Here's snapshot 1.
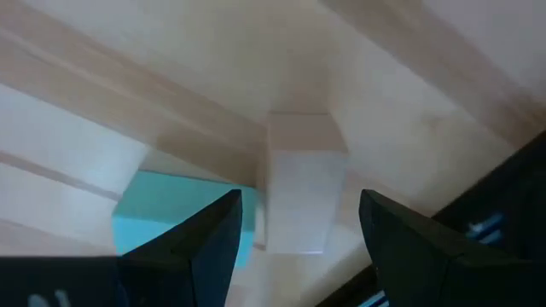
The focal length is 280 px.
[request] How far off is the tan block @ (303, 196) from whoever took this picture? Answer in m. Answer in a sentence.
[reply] The z-distance from the camera to the tan block @ (303, 196) is 0.099 m.
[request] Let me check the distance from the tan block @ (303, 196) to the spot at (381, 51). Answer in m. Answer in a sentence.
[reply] The segment joining the tan block @ (303, 196) and the spot at (381, 51) has a length of 0.061 m.
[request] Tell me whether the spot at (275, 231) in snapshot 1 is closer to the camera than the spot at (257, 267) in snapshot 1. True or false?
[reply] true
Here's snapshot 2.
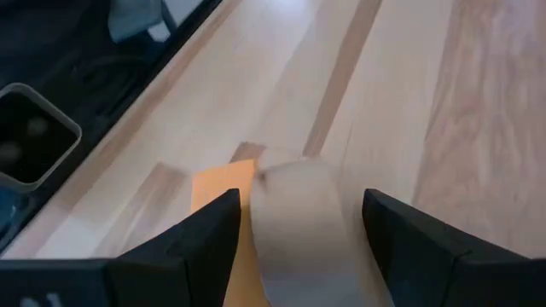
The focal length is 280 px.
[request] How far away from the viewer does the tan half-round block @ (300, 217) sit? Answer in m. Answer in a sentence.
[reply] The estimated depth of the tan half-round block @ (300, 217) from the camera is 0.097 m.
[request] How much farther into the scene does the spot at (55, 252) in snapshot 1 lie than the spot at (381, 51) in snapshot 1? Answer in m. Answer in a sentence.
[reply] Taking the spot at (381, 51) in snapshot 1 as the reference, the spot at (55, 252) in snapshot 1 is farther away by 0.070 m.
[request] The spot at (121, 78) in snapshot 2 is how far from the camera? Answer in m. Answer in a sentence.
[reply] From the lens, the spot at (121, 78) in snapshot 2 is about 0.195 m away.
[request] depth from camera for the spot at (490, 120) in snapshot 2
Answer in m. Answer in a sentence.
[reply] The distance from the camera to the spot at (490, 120) in snapshot 2 is 0.124 m.
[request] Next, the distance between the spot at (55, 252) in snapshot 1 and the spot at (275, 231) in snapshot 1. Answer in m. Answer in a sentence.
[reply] The direct distance between the spot at (55, 252) in snapshot 1 and the spot at (275, 231) in snapshot 1 works out to 0.157 m.
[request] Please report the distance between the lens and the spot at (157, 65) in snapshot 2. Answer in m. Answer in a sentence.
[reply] The spot at (157, 65) in snapshot 2 lies at roughly 0.212 m from the camera.
